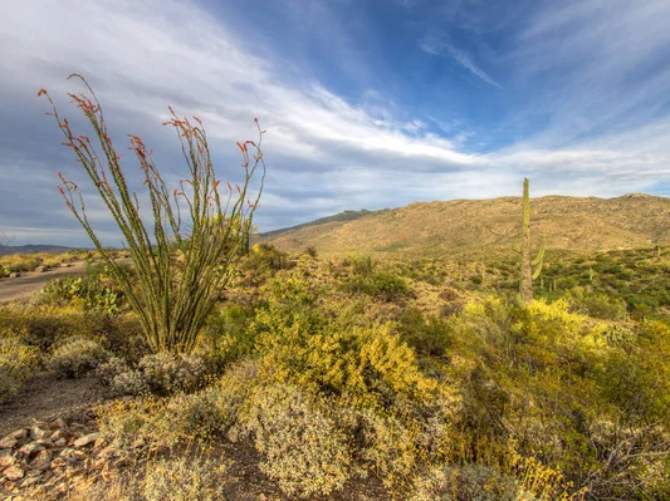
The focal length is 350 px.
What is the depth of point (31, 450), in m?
3.270
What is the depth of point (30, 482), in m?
2.928
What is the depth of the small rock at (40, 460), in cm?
319.1
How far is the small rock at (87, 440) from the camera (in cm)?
355.7
